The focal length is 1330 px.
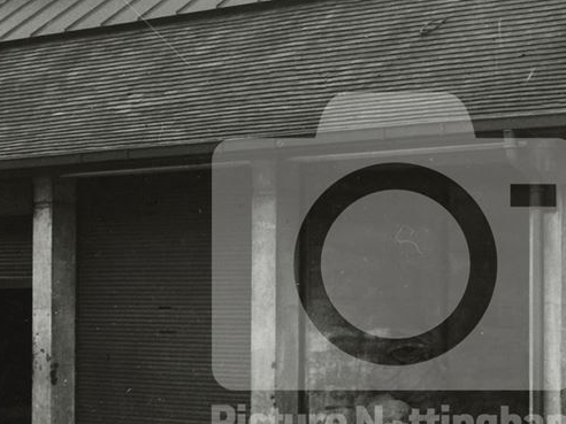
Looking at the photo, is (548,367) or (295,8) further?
(295,8)

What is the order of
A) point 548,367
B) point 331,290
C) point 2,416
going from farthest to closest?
point 2,416
point 331,290
point 548,367

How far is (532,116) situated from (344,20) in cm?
376

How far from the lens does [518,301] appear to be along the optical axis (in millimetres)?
15569

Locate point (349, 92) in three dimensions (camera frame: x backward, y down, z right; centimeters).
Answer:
(-1325, -119, 66)

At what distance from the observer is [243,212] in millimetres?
14753

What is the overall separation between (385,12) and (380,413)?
169 inches

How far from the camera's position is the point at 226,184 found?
48.7ft

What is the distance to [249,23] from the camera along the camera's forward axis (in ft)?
51.4

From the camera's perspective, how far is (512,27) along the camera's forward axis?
42.1 feet

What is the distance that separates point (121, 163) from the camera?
15128 mm

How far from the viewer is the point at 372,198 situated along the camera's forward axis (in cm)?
1438

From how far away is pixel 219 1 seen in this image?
1644cm

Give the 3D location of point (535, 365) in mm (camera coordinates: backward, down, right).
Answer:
(-11946, 1406, 2302)

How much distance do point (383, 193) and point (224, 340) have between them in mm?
2439

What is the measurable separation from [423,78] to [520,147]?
4.38ft

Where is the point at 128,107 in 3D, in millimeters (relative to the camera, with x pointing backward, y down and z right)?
(-15301, -1181, -1743)

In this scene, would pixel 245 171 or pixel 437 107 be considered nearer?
pixel 437 107

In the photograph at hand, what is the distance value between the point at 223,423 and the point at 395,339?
84.1 inches

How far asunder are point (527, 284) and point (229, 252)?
3.58 metres

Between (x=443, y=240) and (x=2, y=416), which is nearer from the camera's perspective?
(x=443, y=240)

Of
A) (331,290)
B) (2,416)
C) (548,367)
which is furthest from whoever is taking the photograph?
(2,416)

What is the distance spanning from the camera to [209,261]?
595 inches
